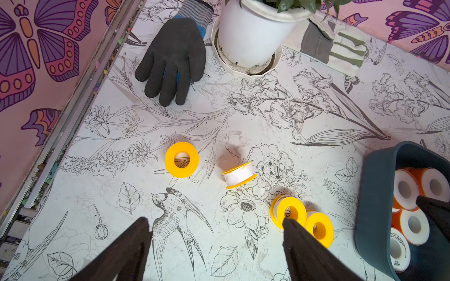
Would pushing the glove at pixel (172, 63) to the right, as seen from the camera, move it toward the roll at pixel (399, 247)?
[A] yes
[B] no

A

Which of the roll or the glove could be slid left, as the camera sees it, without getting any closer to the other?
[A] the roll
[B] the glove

B

